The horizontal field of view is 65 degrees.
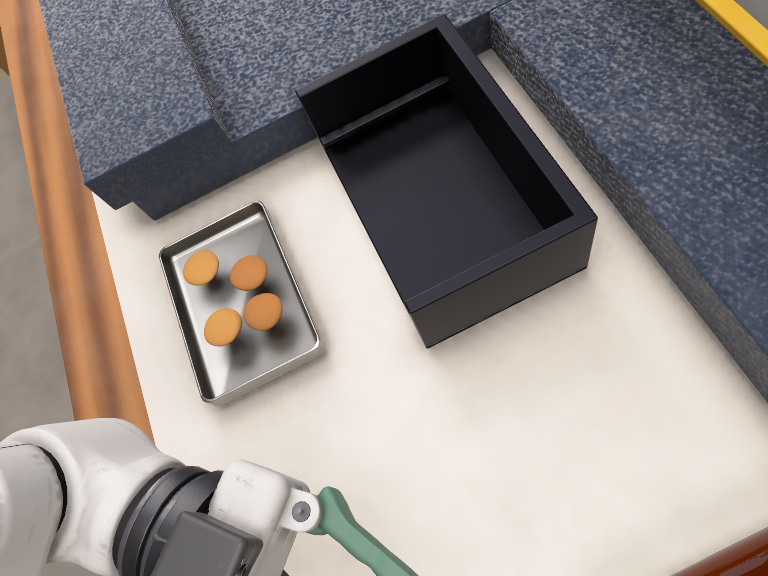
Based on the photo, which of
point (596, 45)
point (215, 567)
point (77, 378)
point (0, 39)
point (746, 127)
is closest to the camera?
point (215, 567)

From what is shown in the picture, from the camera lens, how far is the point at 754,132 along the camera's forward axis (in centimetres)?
48.7

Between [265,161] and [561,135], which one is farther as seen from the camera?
[265,161]

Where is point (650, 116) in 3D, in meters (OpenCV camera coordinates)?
(0.229, -0.147, 0.513)

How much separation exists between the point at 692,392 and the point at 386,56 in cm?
39.6

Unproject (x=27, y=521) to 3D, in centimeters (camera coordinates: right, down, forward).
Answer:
(-15.7, 10.3, 26.3)

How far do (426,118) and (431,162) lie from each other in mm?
56

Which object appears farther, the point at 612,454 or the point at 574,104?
the point at 574,104

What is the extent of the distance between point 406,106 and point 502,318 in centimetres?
25.5

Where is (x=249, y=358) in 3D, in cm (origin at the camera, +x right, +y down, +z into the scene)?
(-12.6, 6.6, 56.0)

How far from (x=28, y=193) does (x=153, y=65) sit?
1473 millimetres

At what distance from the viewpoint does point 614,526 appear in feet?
1.460

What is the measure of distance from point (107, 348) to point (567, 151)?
19.57 inches

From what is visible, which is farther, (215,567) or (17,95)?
(17,95)

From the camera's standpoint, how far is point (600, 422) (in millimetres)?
476

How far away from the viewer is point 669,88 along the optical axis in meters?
0.520

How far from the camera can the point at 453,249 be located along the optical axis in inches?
22.00

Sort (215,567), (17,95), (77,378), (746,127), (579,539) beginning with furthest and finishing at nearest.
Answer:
1. (17,95)
2. (77,378)
3. (746,127)
4. (579,539)
5. (215,567)

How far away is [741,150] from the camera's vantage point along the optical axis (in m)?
0.483

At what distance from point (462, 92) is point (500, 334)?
0.787 feet

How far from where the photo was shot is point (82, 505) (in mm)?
286

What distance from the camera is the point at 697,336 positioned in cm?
48.6

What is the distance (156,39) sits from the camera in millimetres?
630
